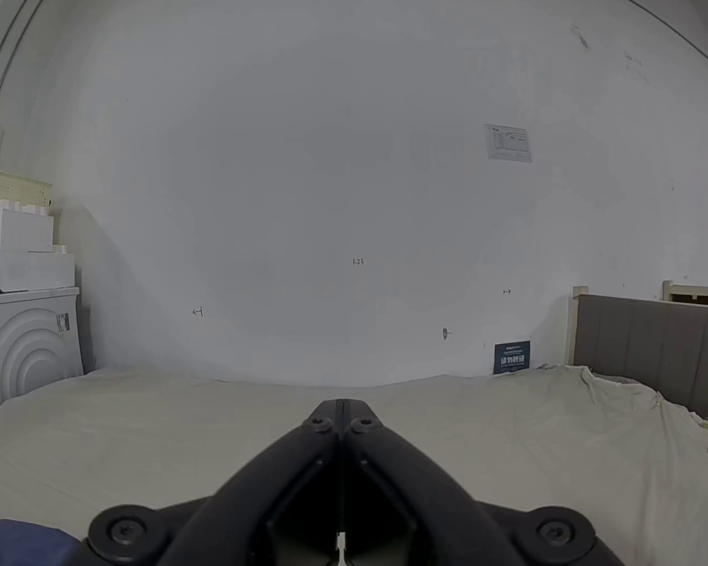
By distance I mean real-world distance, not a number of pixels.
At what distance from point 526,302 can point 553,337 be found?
8.64 inches

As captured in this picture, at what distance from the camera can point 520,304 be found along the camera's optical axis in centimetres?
118.3

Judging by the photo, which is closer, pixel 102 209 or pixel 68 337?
pixel 68 337

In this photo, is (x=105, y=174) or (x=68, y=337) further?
(x=105, y=174)

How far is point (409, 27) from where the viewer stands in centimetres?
112.0

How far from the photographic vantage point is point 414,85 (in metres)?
1.135

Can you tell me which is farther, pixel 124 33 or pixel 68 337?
pixel 124 33

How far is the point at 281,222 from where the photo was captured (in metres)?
1.147

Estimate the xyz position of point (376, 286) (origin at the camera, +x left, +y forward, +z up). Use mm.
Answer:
(-84, 1163, -15)

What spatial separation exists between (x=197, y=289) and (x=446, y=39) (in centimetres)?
157.8

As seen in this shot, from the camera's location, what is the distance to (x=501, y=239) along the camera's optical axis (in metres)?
1.172

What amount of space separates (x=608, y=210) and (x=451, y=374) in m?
1.120

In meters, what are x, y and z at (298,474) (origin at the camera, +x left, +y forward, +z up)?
(0.014, 0.070, -0.050)

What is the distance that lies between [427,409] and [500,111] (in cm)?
123.9

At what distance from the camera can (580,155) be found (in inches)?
46.03

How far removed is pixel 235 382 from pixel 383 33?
1.622 metres

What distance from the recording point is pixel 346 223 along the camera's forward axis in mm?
1153

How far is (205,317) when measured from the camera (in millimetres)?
1150

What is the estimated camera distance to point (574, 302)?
1.120 meters

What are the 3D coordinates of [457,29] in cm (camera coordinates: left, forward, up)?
(-51.6, 112.7, 121.3)

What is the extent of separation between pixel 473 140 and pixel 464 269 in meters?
0.540
